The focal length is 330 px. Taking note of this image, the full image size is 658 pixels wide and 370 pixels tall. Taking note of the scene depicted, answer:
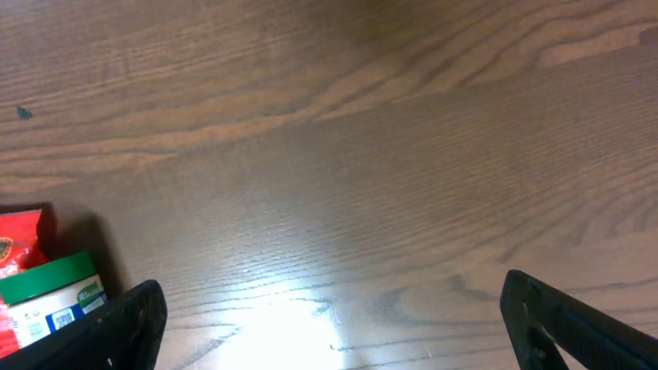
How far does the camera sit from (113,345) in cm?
7.4

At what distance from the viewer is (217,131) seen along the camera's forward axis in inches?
12.89

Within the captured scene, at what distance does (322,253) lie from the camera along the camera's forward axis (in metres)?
0.333

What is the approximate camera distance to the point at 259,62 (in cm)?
32.4

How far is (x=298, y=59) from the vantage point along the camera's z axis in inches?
12.76

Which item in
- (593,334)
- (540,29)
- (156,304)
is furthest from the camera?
(540,29)

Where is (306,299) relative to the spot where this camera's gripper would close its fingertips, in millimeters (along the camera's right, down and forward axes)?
(-19, 82, 240)

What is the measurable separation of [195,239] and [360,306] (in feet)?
0.584

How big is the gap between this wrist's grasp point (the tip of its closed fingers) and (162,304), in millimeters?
47

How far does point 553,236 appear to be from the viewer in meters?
0.330

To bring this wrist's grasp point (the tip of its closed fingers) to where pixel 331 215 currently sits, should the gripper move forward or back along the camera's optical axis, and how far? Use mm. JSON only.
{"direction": "forward", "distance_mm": 236}

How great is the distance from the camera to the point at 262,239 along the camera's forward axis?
33.2 centimetres

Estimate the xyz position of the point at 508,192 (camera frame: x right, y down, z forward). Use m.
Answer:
(0.181, 0.009, 0.329)

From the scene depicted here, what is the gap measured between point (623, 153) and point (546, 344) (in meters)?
0.349

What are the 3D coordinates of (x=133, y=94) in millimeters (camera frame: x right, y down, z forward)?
(-190, -88, 326)

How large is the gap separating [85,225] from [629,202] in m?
0.544

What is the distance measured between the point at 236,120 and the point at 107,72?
13.7cm

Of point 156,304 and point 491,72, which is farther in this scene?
point 491,72

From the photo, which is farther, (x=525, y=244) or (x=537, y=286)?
(x=525, y=244)

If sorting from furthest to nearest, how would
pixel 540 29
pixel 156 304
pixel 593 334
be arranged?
pixel 540 29 → pixel 156 304 → pixel 593 334

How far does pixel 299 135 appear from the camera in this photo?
0.327 meters

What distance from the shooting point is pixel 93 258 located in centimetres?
33.3

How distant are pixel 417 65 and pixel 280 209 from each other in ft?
0.639

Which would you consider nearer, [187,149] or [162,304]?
[162,304]

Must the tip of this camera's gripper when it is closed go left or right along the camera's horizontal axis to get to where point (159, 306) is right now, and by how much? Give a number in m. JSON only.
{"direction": "left", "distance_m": 0.047}

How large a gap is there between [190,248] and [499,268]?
0.310 metres

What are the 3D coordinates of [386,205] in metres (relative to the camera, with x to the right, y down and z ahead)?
(0.059, 0.021, 0.330)
